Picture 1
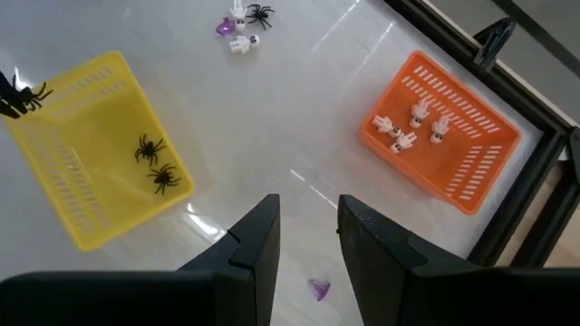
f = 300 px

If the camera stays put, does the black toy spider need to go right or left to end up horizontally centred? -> right
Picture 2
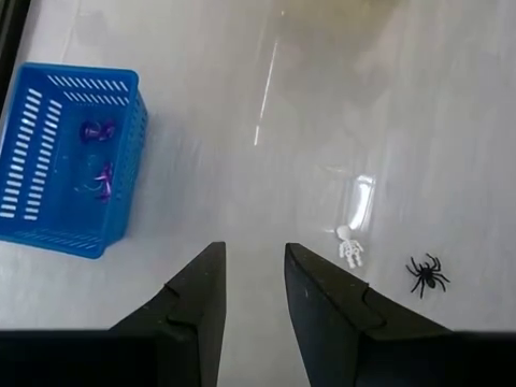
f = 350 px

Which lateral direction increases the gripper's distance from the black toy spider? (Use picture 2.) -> left
